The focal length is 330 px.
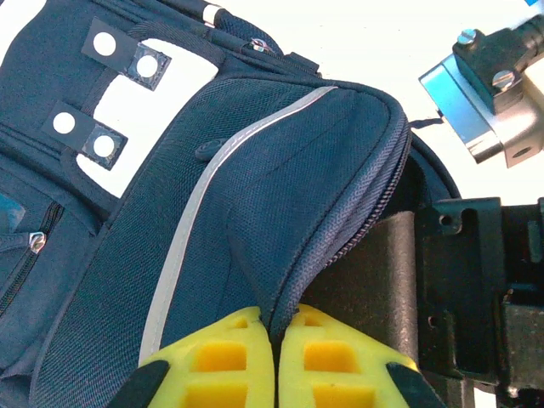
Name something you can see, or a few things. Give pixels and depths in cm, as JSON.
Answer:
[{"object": "bag", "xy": [256, 170], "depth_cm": 11.1}]

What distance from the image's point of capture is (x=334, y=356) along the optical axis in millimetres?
71

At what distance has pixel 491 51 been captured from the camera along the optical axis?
10.6 cm

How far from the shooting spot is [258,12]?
0.409 m

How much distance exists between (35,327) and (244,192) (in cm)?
19.7

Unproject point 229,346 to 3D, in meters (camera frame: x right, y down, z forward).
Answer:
(-0.009, 0.031, 0.071)

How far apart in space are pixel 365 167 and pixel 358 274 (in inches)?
1.26

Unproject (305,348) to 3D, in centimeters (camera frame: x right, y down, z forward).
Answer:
(0.7, 3.0, 6.9)

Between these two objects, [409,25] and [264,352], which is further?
[409,25]

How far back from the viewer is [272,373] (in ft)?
0.201

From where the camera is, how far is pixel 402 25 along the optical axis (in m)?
0.426

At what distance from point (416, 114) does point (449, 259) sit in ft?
1.108

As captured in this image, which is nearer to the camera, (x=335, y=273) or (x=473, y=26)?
(x=335, y=273)

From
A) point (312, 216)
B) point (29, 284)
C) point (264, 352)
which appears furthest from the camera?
point (29, 284)

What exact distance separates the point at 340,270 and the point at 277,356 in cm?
4.0

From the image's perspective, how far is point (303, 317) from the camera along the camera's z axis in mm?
82

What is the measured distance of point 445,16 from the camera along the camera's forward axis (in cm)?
43.8

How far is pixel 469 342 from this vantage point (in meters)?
0.091
